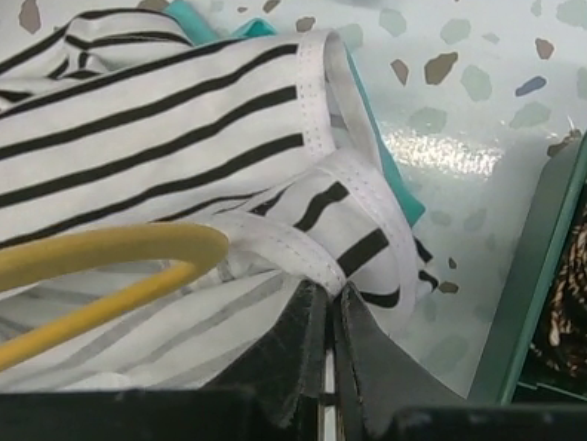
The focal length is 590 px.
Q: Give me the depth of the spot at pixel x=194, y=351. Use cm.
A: 20.9
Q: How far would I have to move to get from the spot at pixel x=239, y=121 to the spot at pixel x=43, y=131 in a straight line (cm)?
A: 8.1
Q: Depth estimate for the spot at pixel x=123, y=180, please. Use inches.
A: 8.7
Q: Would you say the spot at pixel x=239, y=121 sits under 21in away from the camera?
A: yes
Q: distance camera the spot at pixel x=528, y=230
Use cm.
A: 25.9
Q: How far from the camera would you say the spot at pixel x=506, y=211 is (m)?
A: 0.285
